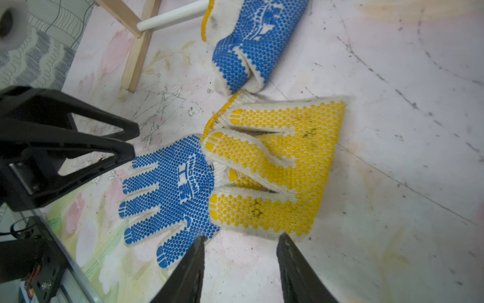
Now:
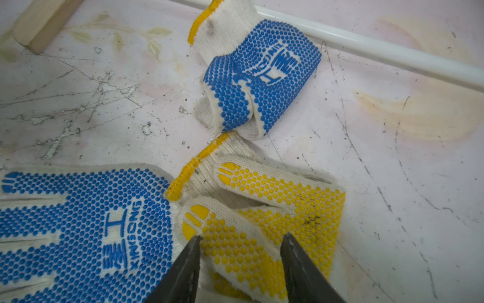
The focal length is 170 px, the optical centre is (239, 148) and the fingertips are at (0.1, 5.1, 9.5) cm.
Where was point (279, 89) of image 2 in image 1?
[267, 39]
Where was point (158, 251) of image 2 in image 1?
[207, 183]
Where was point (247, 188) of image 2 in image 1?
[253, 124]
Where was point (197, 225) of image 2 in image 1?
[215, 141]
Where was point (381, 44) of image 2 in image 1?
out of view
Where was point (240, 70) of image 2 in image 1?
[239, 41]
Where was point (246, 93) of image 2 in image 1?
[239, 54]
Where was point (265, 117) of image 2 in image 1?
[259, 67]
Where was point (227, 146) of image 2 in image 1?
[237, 101]
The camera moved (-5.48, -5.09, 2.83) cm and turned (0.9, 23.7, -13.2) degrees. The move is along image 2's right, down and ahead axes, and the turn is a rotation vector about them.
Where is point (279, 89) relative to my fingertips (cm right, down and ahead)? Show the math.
Match in image 1: (267, 39)
Lens distortion: small
Without the rotation = (267, 39) rotated by (-0.9, -23.7, 13.2) degrees = (220, 45)
Shift in x = 220 - 279 = -59 px
Pixels from centre = 220 - 239 = -19 px
Depth = (focal length * move right - pixels from centre * move ahead) / shift = (170 * (-5.48) - (-19) * 2.83) / (-59) = (-931.6 - (-53.77)) / (-59) = -877.83 / (-59) = 14.9 cm
Right of the camera ~ 3.5 cm
Down from the camera ~ -4.8 cm
From the fingertips = (right, down, depth) - fingertips = (3.5, -4.8, 14.9) - (0.1, 5.1, 9.5) = (3.4, -9.9, 5.4) cm
Between the fingers? no
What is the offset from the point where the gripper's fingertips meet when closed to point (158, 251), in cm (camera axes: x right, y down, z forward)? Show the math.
Match in image 1: (207, 183)
Lens distortion: small
Without the rotation = (207, 183) rotated by (-0.9, -23.7, 13.2) degrees = (113, 174)
Shift in y = 174 - 251 = -77 px
Pixels from centre = 174 - 148 = 26 px
Depth = (focal length * move down - pixels from centre * move ahead) / shift = (170 * (-5.09) - 26 * 2.83) / (-77) = (-865.3 - 73.58) / (-77) = -938.88 / (-77) = 12.2 cm
Right of the camera ~ -5.8 cm
Down from the camera ~ 6.9 cm
From the fingertips = (right, down, depth) - fingertips = (-5.8, 6.9, 12.2) - (0.1, 5.1, 9.5) = (-5.9, 1.8, 2.7) cm
Between the fingers? no
